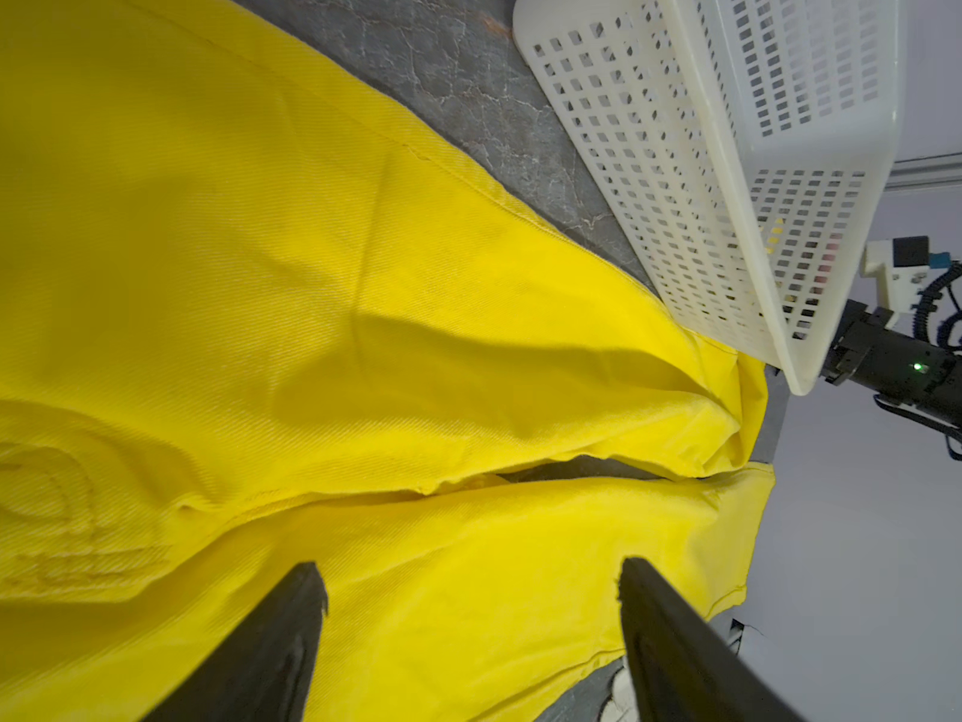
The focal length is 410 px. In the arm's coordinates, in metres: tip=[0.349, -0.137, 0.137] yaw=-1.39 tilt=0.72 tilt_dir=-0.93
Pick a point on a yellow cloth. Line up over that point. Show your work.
Yellow cloth: at (233, 324)
Spot straight below the gripper: (338, 472)
Error right in the picture ≈ -0.027 m
Error up in the picture ≈ 0.052 m
Picture right, in the arm's axes = (cos(yaw), sin(yaw)) = (cos(-1.39), sin(-1.39)) = (0.180, -0.984)
Picture up, in the arm's axes = (-sin(yaw), cos(yaw)) = (0.984, 0.180)
Move = error right × picture right + error up × picture up = -0.027 × (0.180, -0.984) + 0.052 × (0.984, 0.180) = (0.046, 0.036) m
Target = tip + move = (0.349, -0.137) + (0.046, 0.036) = (0.395, -0.101) m
Distance to move = √(0.046² + 0.036²) = 0.058 m
Already lined up (within 0.02 m)? 0.058 ≥ 0.02, so no
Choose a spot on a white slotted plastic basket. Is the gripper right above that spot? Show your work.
White slotted plastic basket: at (682, 144)
Spot straight below the gripper: (338, 472)
Error right in the picture ≈ 0.153 m
Error up in the picture ≈ 0.124 m
Picture right, in the arm's axes = (cos(yaw), sin(yaw)) = (cos(-1.39), sin(-1.39)) = (0.180, -0.984)
Picture up, in the arm's axes = (-sin(yaw), cos(yaw)) = (0.984, 0.180)
Move = error right × picture right + error up × picture up = 0.153 × (0.180, -0.984) + 0.124 × (0.984, 0.180) = (0.150, -0.128) m
Target = tip + move = (0.349, -0.137) + (0.150, -0.128) = (0.499, -0.265) m
Distance to move = √(0.150² + (-0.128)²) = 0.197 m
Lined up (within 0.02 m)? 0.197 ≥ 0.02, so no
